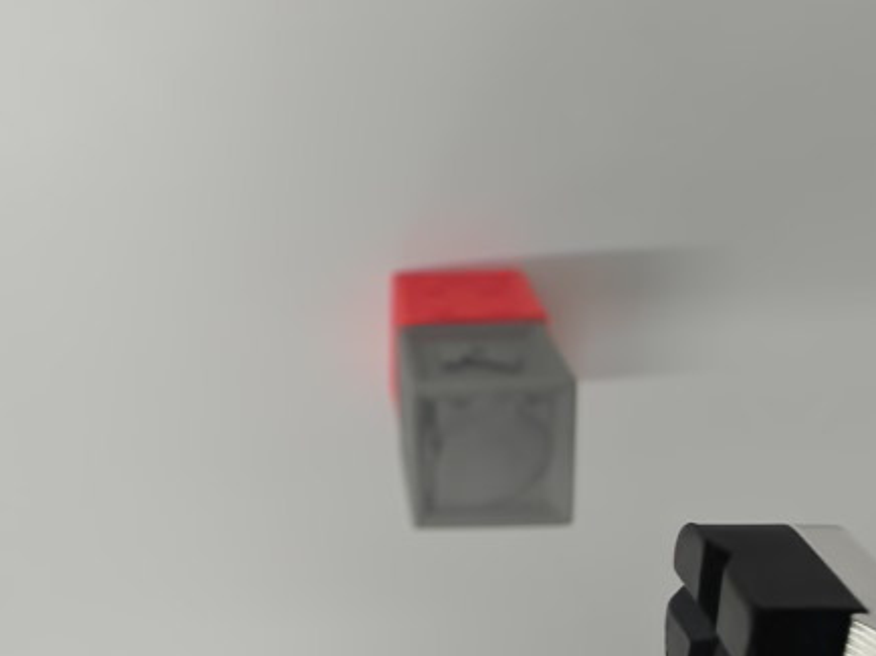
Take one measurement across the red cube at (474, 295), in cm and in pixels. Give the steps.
Actual span ≈ 5.8 cm
Edges: (389, 299), (536, 293)
Span in pixels = √((536 − 389)² + (299 − 293)²) = 147 px
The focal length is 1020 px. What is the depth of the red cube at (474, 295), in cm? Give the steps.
Depth = focal length × actual span / span in pixels = 1020 × 5.8 / 147 = 40.2 cm
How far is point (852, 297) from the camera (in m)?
0.428
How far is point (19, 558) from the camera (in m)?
0.478
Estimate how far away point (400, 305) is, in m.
0.402
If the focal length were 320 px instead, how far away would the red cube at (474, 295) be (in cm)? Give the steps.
Depth = focal length × actual span / span in pixels = 320 × 5.8 / 147 = 12.6 cm
